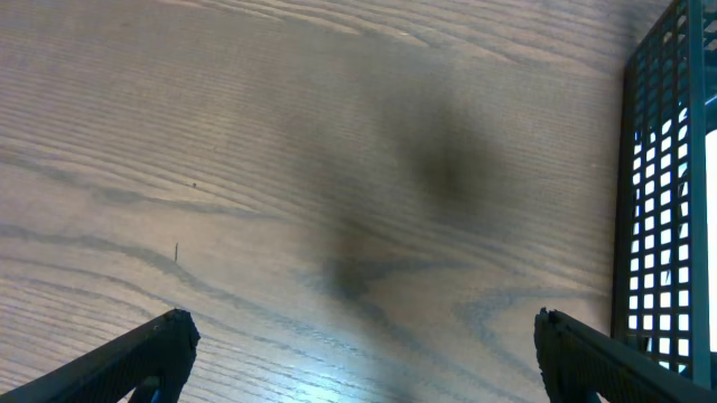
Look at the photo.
> Looking at this photo, what's the depth of the spot at (486, 83), in m? Answer in a sentence.
The distance between the camera and the spot at (486, 83) comes out to 0.307 meters.
> please estimate depth for the spot at (406, 319)
In m, please. Answer in a sentence.
The spot at (406, 319) sits 0.254 meters from the camera.
> closest to cam between the spot at (639, 203) and the spot at (53, 109)? Answer in a sentence.
Of the spot at (639, 203) and the spot at (53, 109), nearest the camera position is the spot at (639, 203).
> From the camera's point of view, is the spot at (345, 347) or the spot at (616, 99) farther away? Answer in a sentence.
Of the spot at (616, 99) and the spot at (345, 347), the one sitting further away is the spot at (616, 99).
> Length of the straight line joining the spot at (616, 99) and the spot at (486, 83), in m? Answer in a sentence.
The spot at (616, 99) and the spot at (486, 83) are 0.106 meters apart.
